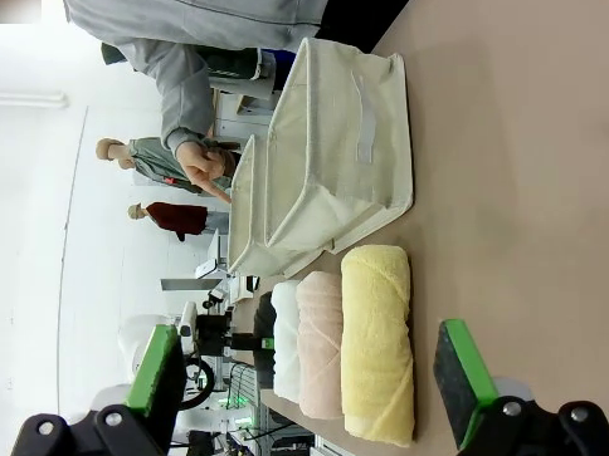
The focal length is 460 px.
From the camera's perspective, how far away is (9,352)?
175.80 inches

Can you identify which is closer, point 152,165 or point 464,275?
point 464,275

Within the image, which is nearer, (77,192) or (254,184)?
(254,184)

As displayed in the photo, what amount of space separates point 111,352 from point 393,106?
528.3 cm

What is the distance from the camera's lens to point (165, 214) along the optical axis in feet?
15.977

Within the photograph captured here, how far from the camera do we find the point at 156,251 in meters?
5.465

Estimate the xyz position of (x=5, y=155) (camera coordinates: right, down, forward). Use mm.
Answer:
(-3876, -912, 4986)

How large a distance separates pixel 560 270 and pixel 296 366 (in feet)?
1.801

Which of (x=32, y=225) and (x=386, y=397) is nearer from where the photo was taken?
(x=386, y=397)

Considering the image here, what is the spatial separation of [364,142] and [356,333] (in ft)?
0.699

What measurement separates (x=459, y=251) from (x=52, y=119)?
243.68 inches

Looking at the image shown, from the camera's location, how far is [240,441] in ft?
6.884

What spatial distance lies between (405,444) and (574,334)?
249 millimetres

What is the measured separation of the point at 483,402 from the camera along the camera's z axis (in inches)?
3.65

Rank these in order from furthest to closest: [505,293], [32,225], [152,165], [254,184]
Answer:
[32,225] → [152,165] → [254,184] → [505,293]

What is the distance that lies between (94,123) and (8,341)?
9.808ft

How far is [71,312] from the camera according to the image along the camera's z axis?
4.909 meters

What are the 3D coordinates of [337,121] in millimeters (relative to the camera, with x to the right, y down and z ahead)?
(37, -120, 505)

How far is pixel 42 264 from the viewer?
490.0 cm

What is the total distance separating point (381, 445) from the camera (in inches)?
21.25

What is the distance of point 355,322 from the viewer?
491 millimetres

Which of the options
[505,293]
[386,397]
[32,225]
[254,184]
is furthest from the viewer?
[32,225]

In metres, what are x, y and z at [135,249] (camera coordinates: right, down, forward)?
(-2.090, 0.271, 5.386)
